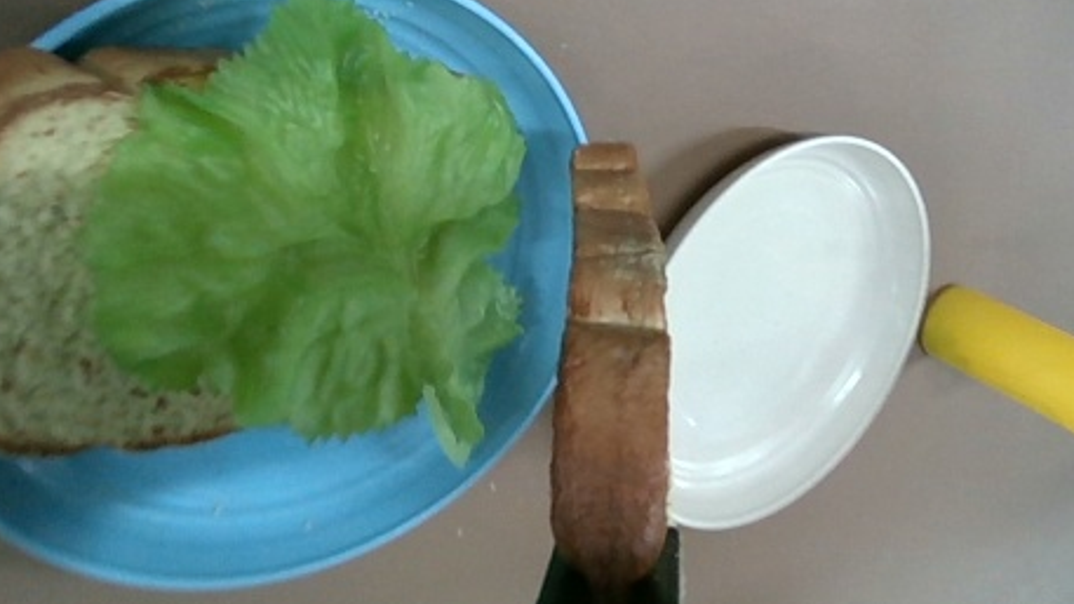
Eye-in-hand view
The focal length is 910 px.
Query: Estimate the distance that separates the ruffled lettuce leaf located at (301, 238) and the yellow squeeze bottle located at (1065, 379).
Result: It comes to 418 mm.
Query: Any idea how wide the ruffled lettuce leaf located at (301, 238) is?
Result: Around 123 mm across.
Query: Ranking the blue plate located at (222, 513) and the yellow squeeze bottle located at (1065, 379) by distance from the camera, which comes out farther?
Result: The more distant is the yellow squeeze bottle.
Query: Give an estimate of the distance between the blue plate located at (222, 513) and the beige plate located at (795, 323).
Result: That's roughly 285 mm.
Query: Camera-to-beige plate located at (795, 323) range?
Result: I'd say 482 mm.
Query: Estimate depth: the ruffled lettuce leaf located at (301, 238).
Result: Its depth is about 240 mm.
